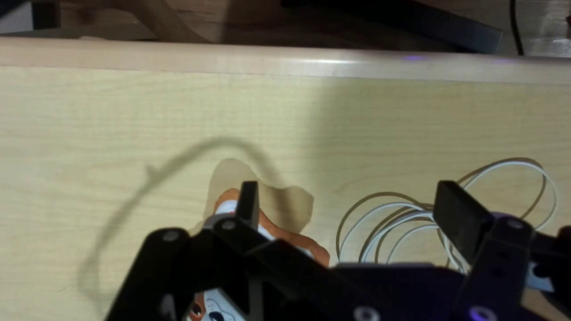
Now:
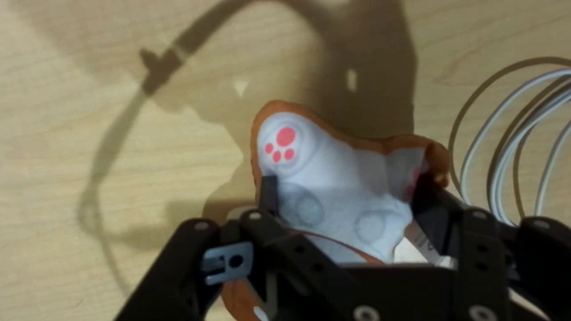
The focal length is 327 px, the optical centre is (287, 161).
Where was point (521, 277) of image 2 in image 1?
on the gripper
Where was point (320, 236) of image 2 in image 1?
hidden
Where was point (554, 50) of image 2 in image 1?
[402, 190]
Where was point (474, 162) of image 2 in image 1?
[352, 247]
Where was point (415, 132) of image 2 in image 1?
[318, 219]
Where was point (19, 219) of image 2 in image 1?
[45, 218]
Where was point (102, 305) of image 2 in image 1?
[79, 294]
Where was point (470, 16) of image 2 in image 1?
[357, 161]
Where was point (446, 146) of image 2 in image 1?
[335, 232]
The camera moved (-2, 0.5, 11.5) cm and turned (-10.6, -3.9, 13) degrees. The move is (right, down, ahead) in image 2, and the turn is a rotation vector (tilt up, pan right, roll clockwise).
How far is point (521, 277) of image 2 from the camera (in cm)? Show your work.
Same point in image 1: it moves with the camera, so can't triangulate
Depth by eye: about 11.6 cm
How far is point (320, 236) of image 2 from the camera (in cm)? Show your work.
Same point in image 1: hidden, so can't triangulate
Depth by eye: about 15.5 cm
